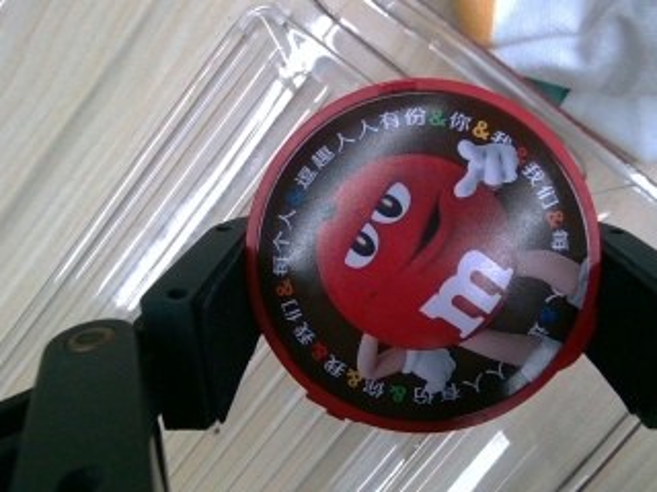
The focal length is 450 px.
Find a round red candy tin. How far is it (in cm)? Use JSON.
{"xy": [423, 251], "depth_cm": 7.3}
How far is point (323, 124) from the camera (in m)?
0.074
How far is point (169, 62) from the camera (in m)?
0.168
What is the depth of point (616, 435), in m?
0.163
